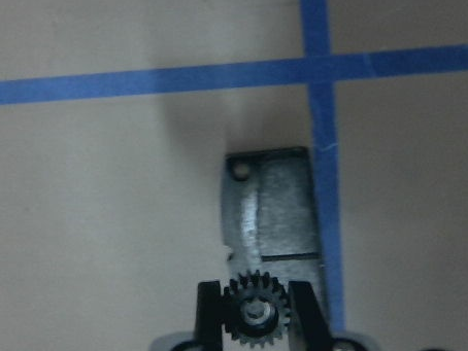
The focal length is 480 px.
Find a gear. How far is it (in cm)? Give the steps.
Position in the image: (257, 307)
Edges: (256, 272), (256, 343)
Span in the image = 343 - 272 = 71 px
Actual span ≈ 2.2 cm
Depth = focal length · actual span / span in the image = 480 · 2.2 / 71 = 14.9 cm
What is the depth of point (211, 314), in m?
0.133
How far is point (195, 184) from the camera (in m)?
0.202
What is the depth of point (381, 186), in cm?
19.5
